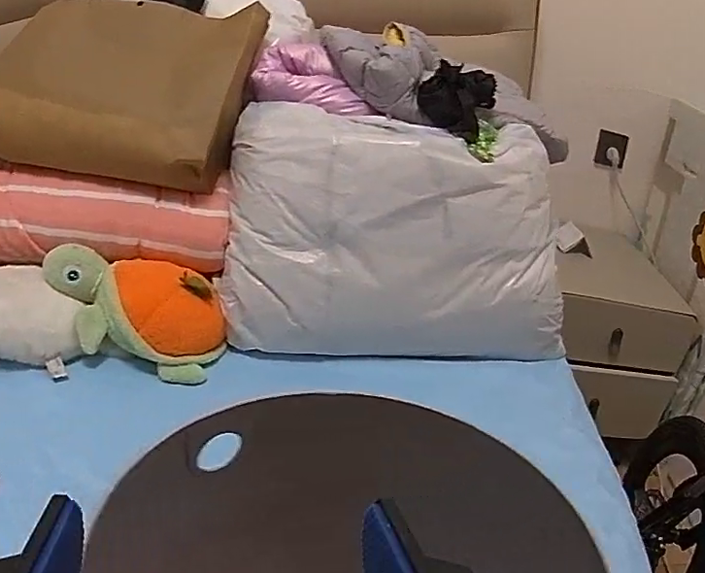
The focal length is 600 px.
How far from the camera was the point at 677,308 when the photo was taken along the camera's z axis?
3.996 feet

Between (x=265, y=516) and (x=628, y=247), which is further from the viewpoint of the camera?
(x=628, y=247)

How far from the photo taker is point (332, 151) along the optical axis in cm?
74.6

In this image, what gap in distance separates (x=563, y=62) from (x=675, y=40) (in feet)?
1.09

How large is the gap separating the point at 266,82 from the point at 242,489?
66.3 cm

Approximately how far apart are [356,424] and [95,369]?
1.694ft

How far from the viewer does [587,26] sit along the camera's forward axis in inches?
48.50

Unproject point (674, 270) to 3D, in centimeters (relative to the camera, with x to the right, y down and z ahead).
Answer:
(81.5, -6.3, 134.8)

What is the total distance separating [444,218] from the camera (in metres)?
0.76

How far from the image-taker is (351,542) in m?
0.35

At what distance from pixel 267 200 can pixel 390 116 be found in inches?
8.51

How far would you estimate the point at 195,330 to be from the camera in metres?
0.72

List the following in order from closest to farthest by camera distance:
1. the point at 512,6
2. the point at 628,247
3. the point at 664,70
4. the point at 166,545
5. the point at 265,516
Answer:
the point at 166,545 → the point at 265,516 → the point at 512,6 → the point at 664,70 → the point at 628,247

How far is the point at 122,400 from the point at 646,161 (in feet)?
4.56

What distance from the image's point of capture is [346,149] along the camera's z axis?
2.445 ft

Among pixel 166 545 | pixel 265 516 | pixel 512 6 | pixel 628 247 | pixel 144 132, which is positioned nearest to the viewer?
pixel 166 545

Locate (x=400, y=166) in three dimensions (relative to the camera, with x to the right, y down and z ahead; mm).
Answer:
(63, -149, 740)

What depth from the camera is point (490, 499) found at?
28.9cm

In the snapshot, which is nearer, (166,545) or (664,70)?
(166,545)

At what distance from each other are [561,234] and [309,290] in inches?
33.65

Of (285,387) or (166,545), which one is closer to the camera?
(166,545)

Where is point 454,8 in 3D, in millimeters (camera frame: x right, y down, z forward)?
(231, -566, 1123)

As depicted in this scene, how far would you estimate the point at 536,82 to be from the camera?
1296mm
